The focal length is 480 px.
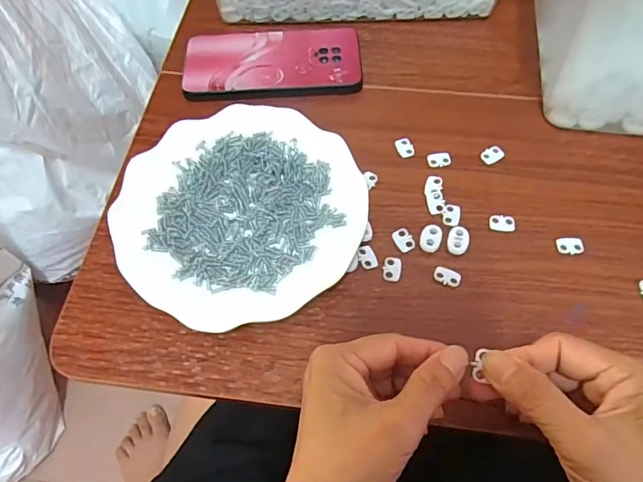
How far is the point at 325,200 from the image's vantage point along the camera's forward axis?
366 millimetres

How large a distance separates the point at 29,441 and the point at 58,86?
1.719ft

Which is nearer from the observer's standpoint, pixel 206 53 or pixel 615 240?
pixel 615 240

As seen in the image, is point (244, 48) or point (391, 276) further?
point (244, 48)

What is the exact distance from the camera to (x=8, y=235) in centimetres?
69.6

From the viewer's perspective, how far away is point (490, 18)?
485mm

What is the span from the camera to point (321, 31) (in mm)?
460

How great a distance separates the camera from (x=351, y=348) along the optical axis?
262 millimetres

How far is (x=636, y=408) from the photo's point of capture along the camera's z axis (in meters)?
0.231

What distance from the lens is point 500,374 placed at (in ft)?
0.837

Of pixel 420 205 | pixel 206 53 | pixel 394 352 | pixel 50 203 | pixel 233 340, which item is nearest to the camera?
pixel 394 352

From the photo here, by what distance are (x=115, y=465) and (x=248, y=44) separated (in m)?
0.662

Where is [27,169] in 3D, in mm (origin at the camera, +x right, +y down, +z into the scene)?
(-408, -99, 660)

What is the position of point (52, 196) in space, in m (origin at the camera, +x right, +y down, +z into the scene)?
(-0.380, -0.063, 0.671)

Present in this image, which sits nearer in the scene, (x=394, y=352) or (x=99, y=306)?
(x=394, y=352)

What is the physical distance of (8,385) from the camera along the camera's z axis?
684 millimetres

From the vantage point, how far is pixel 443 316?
0.333m

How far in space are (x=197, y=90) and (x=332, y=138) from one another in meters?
0.142

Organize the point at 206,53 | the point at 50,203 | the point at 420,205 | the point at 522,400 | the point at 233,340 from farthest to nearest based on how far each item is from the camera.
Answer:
the point at 50,203, the point at 206,53, the point at 420,205, the point at 233,340, the point at 522,400

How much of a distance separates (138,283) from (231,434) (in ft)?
0.542

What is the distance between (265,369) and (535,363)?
0.168m

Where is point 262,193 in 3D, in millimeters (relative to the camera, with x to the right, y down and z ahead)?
(-47, -37, 375)

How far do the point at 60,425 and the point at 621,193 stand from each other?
854 millimetres
